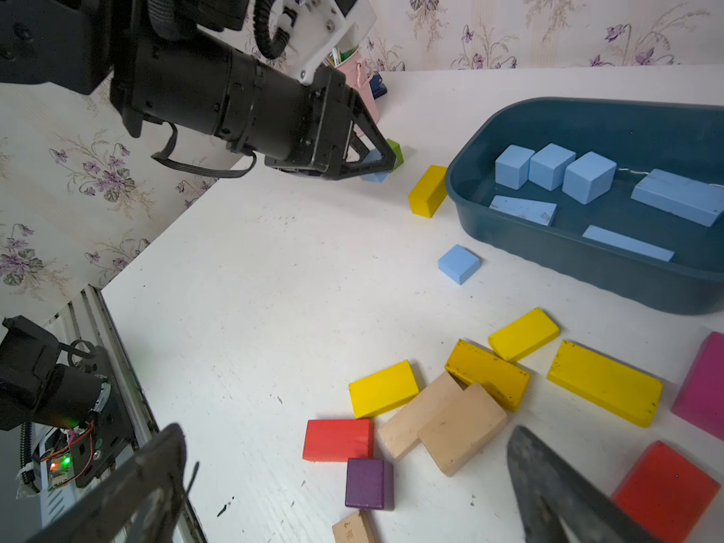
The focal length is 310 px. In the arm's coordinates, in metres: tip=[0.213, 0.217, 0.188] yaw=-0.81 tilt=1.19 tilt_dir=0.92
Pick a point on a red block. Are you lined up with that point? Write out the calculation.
Red block: at (667, 491)
Spot straight below the gripper: (438, 502)
Offset right in the image: about 0.135 m
Offset up in the image: about 0.001 m
Image right, in the arm's axes = (cos(yaw), sin(yaw)) = (cos(-0.81), sin(-0.81)) = (0.689, -0.724)
Image up, in the arm's axes = (-sin(yaw), cos(yaw)) = (0.724, 0.689)
Move = offset right * image right + offset up * image up = 0.135 * (0.689, -0.724) + 0.001 * (0.724, 0.689) = (0.094, -0.097) m
New position = tip + move = (0.213, 0.217) + (0.094, -0.097) = (0.307, 0.120) m
Length of the move = sqrt(0.094^2 + (-0.097)^2) = 0.135 m
Lined up (within 0.02 m)? 0.135 >= 0.02, so no
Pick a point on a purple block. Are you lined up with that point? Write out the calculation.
Purple block: at (368, 472)
Spot straight below the gripper: (438, 502)
Offset right in the image: about -0.045 m
Offset up in the image: about 0.017 m
Image right, in the arm's axes = (cos(yaw), sin(yaw)) = (cos(-0.81), sin(-0.81)) = (0.689, -0.724)
Image up, in the arm's axes = (-sin(yaw), cos(yaw)) = (0.724, 0.689)
Move = offset right * image right + offset up * image up = -0.045 * (0.689, -0.724) + 0.017 * (0.724, 0.689) = (-0.019, 0.044) m
New position = tip + move = (0.213, 0.217) + (-0.019, 0.044) = (0.194, 0.261) m
Length of the move = sqrt((-0.019)^2 + 0.044^2) = 0.048 m
Lined up (within 0.02 m)? 0.048 >= 0.02, so no
